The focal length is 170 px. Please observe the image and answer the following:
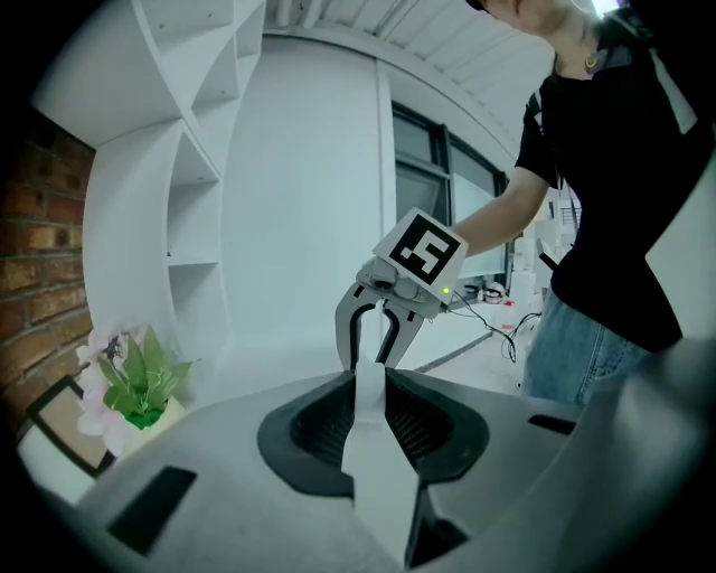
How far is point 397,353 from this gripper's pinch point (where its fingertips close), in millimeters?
90

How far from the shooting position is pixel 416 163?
1300 mm

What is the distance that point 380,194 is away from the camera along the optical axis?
928mm

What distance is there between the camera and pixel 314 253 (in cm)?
80.9

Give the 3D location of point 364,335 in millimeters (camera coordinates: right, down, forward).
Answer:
(13, 300, 1027)

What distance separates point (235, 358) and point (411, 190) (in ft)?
5.744

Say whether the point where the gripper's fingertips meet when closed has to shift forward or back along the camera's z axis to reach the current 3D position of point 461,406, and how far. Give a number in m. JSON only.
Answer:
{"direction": "back", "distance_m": 0.049}

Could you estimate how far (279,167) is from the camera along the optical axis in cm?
65.9

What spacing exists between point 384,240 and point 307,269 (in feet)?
2.316

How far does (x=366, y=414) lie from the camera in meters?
0.097

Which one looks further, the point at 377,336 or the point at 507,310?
the point at 507,310

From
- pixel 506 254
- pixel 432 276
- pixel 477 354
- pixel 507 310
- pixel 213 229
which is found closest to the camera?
pixel 432 276

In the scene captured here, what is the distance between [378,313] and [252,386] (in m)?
0.840

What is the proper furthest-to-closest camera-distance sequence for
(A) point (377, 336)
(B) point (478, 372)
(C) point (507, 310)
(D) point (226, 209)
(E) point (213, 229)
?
(C) point (507, 310) > (B) point (478, 372) > (A) point (377, 336) > (D) point (226, 209) > (E) point (213, 229)

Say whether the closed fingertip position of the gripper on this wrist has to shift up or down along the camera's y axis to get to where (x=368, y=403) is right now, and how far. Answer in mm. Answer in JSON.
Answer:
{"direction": "down", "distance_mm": 23}

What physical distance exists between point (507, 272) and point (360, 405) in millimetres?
3237

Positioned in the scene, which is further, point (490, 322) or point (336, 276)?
point (490, 322)

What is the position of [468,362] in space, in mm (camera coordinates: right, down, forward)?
(1043, 739, 1427)

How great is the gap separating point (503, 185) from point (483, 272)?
172.4cm

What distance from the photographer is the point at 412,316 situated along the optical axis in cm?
19.1

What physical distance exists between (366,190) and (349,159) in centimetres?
20.2

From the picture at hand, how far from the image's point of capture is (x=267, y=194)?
663 mm

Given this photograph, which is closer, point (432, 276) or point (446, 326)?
point (432, 276)

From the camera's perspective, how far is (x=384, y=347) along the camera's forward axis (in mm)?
194

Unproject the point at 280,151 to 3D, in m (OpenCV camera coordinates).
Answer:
(-0.396, -0.658, 0.644)

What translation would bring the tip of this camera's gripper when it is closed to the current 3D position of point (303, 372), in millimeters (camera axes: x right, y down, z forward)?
(-136, 134, 228)

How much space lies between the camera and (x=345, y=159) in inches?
31.33
